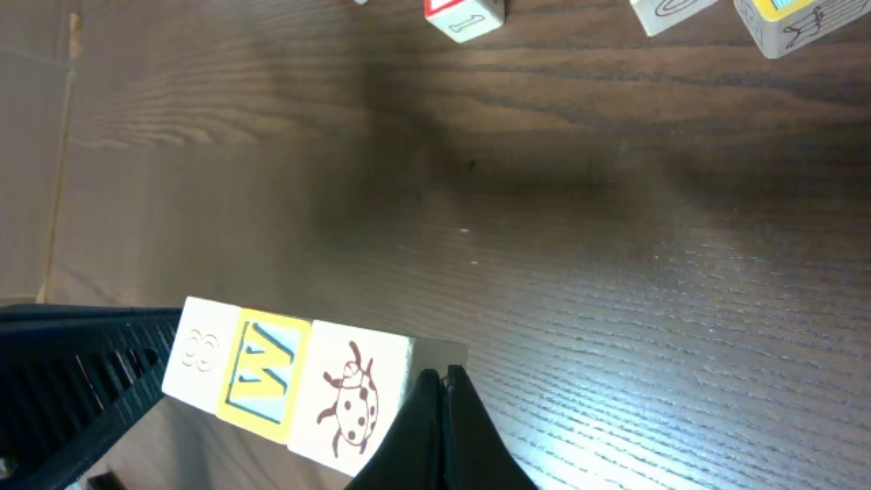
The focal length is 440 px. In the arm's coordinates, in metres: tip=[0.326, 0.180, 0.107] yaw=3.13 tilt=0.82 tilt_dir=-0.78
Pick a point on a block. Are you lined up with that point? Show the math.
Block: pixel (784, 22)
Going straight down, the gripper lands at: (599, 349)
Gap right in the image ≈ 0.068 m
Gap up in the image ≈ 0.107 m
Image right, in the arm's axes = (cos(yaw), sin(yaw)) = (cos(3.13), sin(3.13)) = (-1.000, 0.012)
Image up, in the arm's axes = (-sin(yaw), cos(yaw)) = (-0.012, -1.000)
Move = gap right × image right + gap up × image up = 0.068 × (-1.000, 0.012) + 0.107 × (-0.012, -1.000) = (-0.069, -0.106) m
Target = tip + move = (0.326, 0.180) + (-0.069, -0.106) = (0.257, 0.074) m
Distance to move = √((-0.069)² + (-0.106)²) = 0.126 m
Lined up (within 0.02 m)? 0.126 ≥ 0.02, so no
